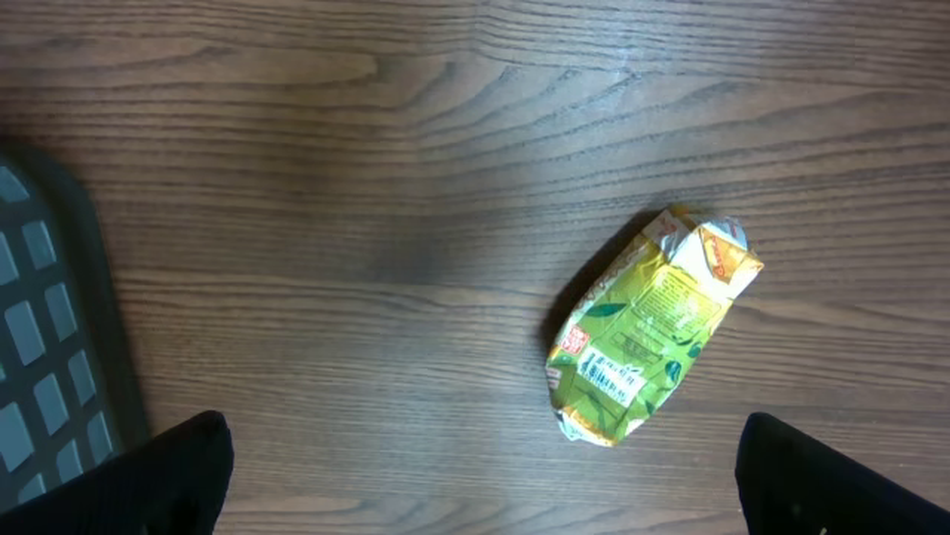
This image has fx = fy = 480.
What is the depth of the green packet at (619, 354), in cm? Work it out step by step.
Actual size ≈ 14.1 cm
Endpoints: (562, 431), (722, 218)
Size in pixels = √((722 − 562)² + (431 − 218)²) = 266 px
Distance from the camera = focal length × actual size / size in pixels = 480 × 14.1 / 266 = 25.4 cm
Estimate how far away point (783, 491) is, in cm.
7.7
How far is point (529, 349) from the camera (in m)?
0.300
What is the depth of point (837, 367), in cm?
30.5
